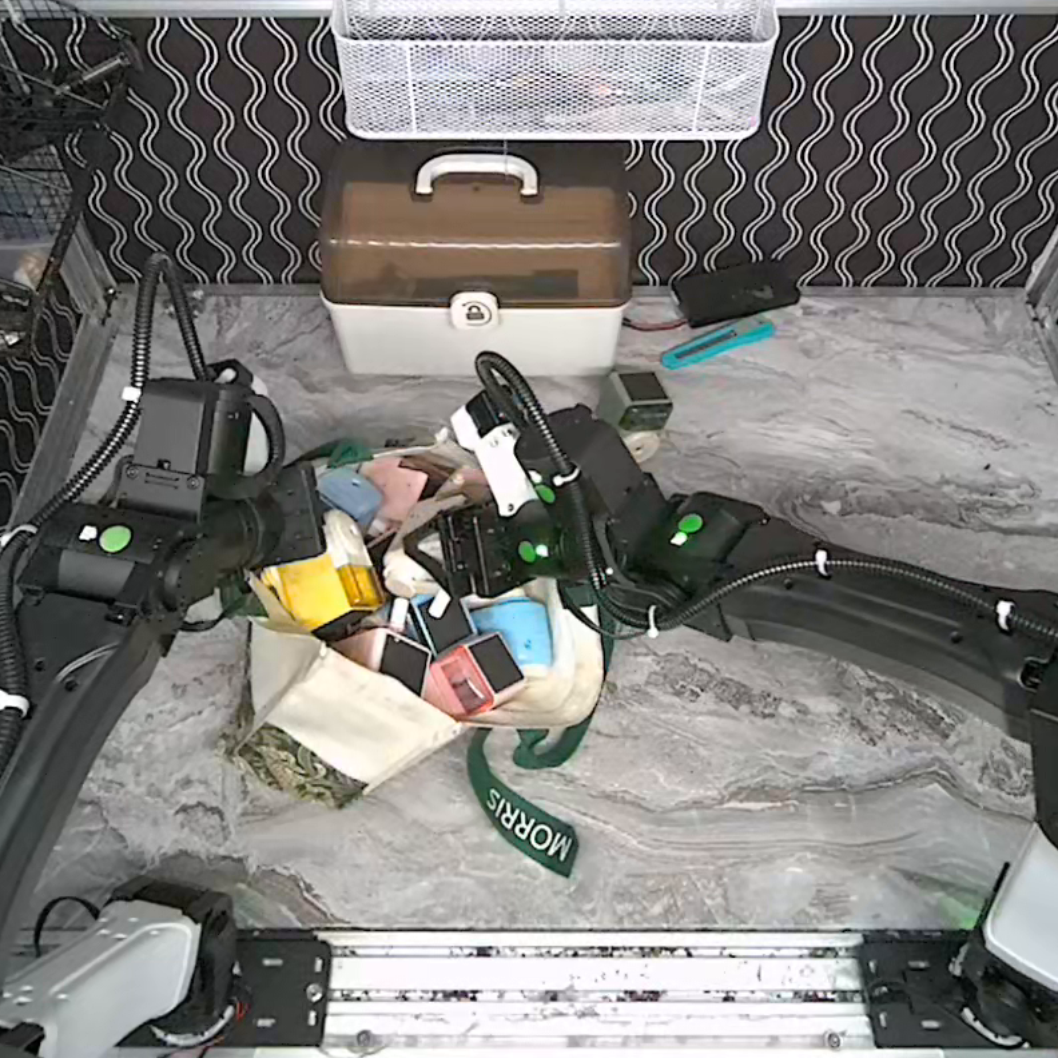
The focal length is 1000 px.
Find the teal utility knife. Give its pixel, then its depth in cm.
(731, 339), 116.6 cm
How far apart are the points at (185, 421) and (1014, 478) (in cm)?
87.6
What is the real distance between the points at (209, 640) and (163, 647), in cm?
44.1
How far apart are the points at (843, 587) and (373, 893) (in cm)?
49.6
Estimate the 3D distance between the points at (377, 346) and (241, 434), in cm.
50.1
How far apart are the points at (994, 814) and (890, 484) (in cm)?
33.5
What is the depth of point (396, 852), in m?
0.82
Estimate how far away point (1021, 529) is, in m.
1.03
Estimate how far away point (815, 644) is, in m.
0.56
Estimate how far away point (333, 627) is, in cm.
78.2
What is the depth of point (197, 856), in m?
0.83
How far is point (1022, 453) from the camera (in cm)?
107.8
